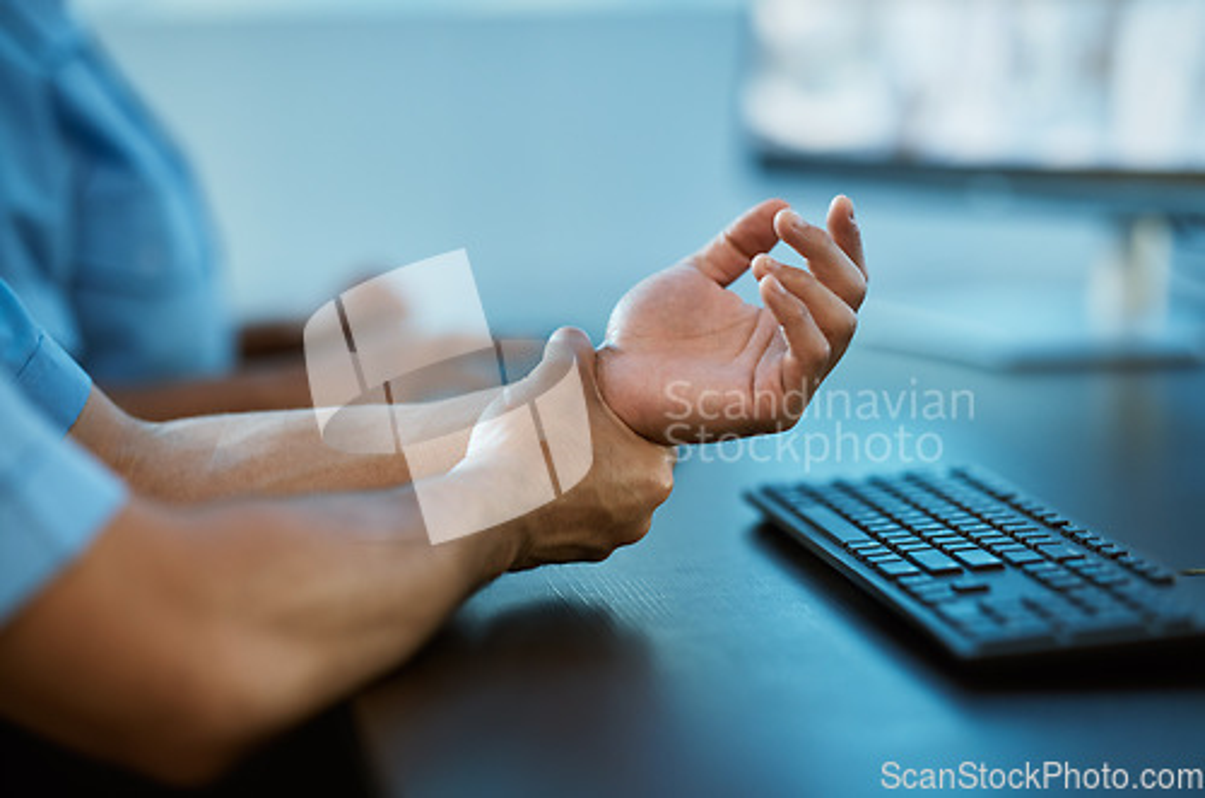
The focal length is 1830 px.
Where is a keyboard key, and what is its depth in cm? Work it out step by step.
Position in the image: (832, 524)
Opposite edges: (796, 507), (868, 538)
Size in pixels = √((868 - 796)² + (538 - 507)²) = 78 px
Real size ≈ 4.5 cm
Distance from the camera = focal length · real size / size in pixels = 1830 · 4.5 / 78 = 105.6 cm
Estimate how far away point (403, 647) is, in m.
0.897
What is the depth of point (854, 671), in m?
0.903
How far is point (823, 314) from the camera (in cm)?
100.1
